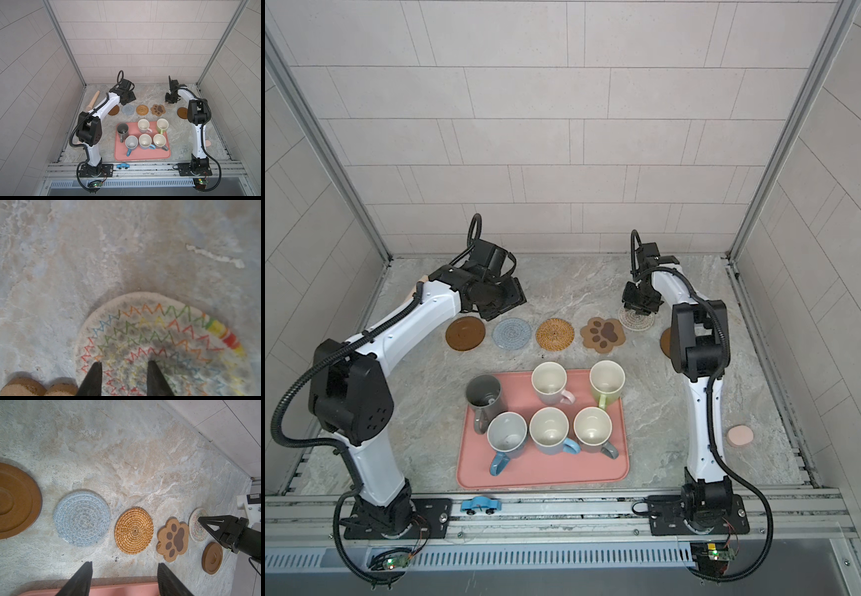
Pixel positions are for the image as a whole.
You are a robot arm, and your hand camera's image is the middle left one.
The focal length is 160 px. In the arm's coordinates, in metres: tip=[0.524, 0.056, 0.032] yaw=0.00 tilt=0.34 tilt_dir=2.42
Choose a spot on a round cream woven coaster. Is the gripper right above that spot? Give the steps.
Round cream woven coaster: pixel (160, 336)
Going straight down, the gripper lands at: (125, 361)
Error right in the picture ≈ 0.020 m
Error up in the picture ≈ 0.020 m
Picture right, in the arm's axes = (cos(yaw), sin(yaw)) = (cos(0.00), sin(0.00)) = (1.000, 0.000)
Picture up, in the arm's axes = (-sin(yaw), cos(yaw)) = (0.000, 1.000)
Move = error right × picture right + error up × picture up = 0.020 × (1.000, 0.000) + 0.020 × (0.000, 1.000) = (0.020, 0.020) m
Goal = tip + move = (0.524, 0.056) + (0.020, 0.020) = (0.544, 0.076) m
Length of the move = √(0.020² + 0.020²) = 0.028 m
Lined up (within 0.02 m)? 0.028 ≥ 0.02, so no
